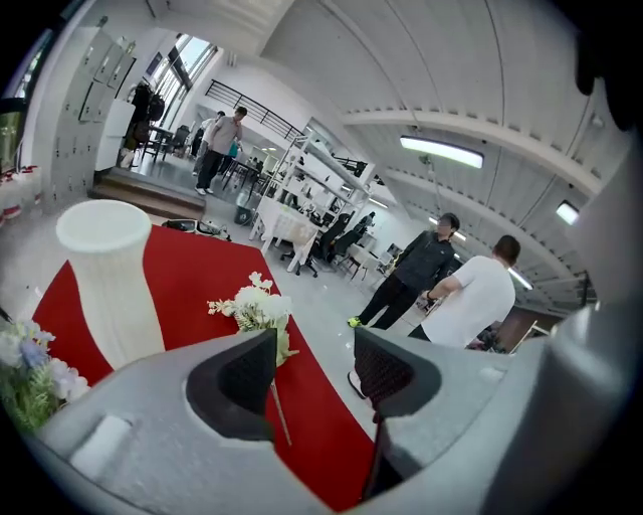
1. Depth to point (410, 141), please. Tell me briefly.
1.64 m.
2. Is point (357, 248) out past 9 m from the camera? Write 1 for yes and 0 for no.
0
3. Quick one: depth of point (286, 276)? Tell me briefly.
Somewhere near 2.10 m.
